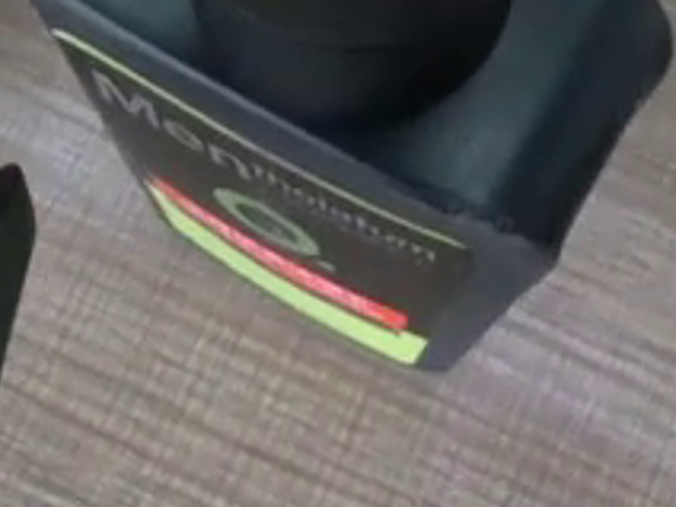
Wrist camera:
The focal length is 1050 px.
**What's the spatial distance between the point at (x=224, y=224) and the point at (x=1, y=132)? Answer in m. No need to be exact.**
I get 0.08 metres.

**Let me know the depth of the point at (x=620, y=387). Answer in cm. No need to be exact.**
That's 20 centimetres.

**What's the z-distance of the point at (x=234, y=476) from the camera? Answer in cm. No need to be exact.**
About 20 centimetres.

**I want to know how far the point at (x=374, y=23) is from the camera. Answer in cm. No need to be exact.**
Estimated at 9 centimetres.

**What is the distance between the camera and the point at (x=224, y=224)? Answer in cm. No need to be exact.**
Its depth is about 16 centimetres.

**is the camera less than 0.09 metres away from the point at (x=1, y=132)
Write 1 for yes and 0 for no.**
0

